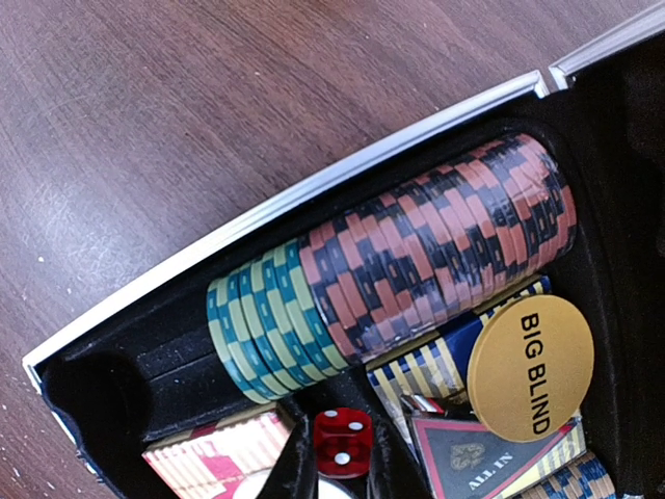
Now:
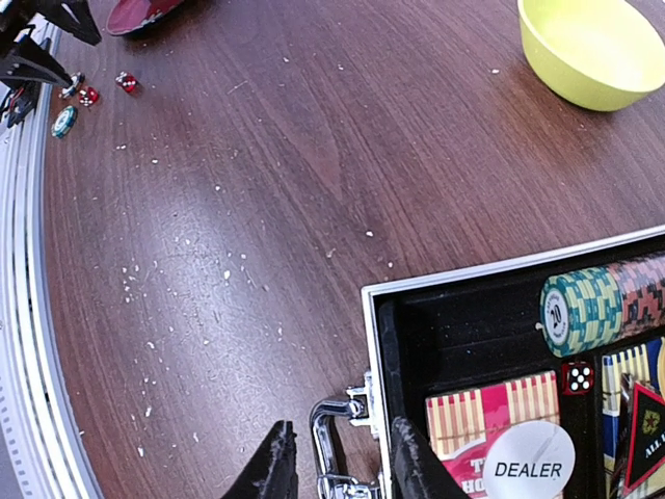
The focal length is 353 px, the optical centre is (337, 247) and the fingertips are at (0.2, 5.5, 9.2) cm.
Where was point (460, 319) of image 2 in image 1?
[151, 344]
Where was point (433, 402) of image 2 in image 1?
[150, 458]
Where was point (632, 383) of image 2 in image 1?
[416, 413]
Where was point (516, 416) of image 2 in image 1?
[247, 465]
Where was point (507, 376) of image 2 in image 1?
[217, 418]
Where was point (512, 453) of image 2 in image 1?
out of view
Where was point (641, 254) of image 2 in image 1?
[393, 185]
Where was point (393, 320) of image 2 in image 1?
[49, 397]
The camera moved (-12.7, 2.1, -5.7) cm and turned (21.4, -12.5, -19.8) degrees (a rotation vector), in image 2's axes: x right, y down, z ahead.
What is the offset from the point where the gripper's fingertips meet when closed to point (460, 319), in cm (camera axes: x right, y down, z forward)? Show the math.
Same point in image 1: (151, 344)
Lens distortion: too large to triangulate
Estimated depth ≈ 17.3 cm
Right of the camera ≈ 6.4 cm
Down from the camera ≈ 3.8 cm
Offset = (right, down, depth) − fingertips = (6.4, 3.8, 17.3) − (0.2, 5.5, 9.2) = (6.2, -1.7, 8.1) cm
Is that point where the fingertips would close? no
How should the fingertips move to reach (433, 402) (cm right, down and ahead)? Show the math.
Same point in image 1: (150, 458)
Lens distortion: too large to triangulate
Estimated depth ≈ 14.8 cm
Right of the camera ≈ 4.4 cm
Down from the camera ≈ 7.2 cm
Offset = (right, down, depth) − fingertips = (4.4, 7.2, 14.8) − (0.2, 5.5, 9.2) = (4.2, 1.7, 5.6) cm
Is that point where the fingertips would close? no
